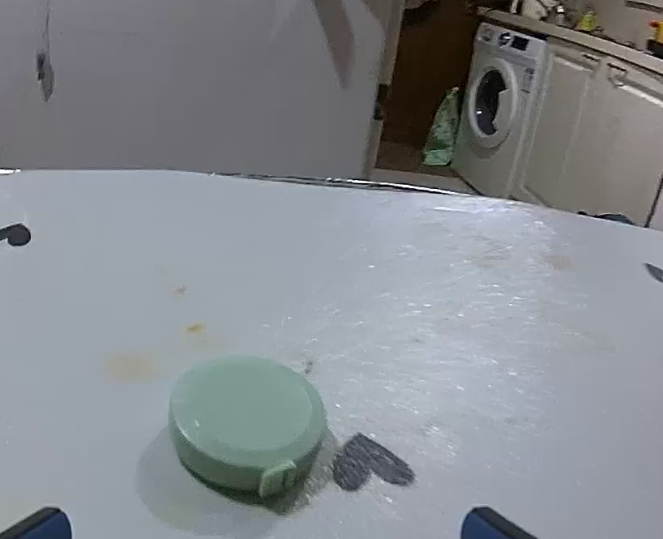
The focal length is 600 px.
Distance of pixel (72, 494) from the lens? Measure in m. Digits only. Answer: 0.153
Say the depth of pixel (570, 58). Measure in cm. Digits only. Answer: 214.9
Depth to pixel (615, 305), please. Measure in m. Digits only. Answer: 0.326
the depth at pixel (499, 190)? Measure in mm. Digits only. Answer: 2619
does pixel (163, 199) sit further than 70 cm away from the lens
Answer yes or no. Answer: No
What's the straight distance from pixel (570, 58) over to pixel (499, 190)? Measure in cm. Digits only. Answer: 70.0
